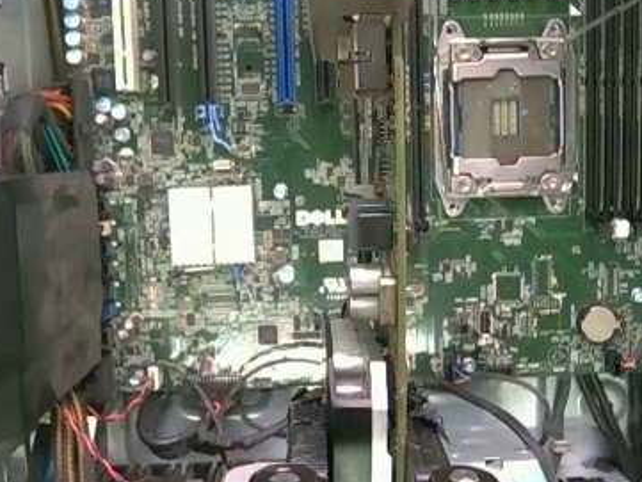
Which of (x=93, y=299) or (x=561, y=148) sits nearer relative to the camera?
(x=93, y=299)

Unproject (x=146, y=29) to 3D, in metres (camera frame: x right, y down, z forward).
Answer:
(-0.091, -0.111, 0.361)

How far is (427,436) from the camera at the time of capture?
134mm

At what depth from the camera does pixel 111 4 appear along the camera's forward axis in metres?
0.359

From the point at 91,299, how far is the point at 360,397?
244mm

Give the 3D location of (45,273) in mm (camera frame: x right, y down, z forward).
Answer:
(-112, 13, 287)

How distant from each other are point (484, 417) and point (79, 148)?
10.41 inches

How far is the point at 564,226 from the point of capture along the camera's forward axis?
380mm

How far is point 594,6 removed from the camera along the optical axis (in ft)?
1.187

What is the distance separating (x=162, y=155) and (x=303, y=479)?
0.287 metres

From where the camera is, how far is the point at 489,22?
36.3 centimetres

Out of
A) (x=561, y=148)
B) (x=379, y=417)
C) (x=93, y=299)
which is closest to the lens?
(x=379, y=417)

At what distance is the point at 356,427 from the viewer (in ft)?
0.426

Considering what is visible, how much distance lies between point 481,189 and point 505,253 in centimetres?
3.9

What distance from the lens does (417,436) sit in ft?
0.441

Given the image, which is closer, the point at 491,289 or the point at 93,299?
the point at 93,299

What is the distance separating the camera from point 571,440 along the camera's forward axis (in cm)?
41.7

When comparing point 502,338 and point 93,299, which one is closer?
point 93,299

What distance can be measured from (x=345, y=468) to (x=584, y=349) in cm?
29.9

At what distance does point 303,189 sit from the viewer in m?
0.375

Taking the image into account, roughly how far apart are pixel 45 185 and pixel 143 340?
4.87 inches

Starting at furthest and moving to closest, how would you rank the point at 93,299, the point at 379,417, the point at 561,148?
1. the point at 561,148
2. the point at 93,299
3. the point at 379,417

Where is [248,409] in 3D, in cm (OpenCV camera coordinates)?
(-4.0, 9.3, 39.0)
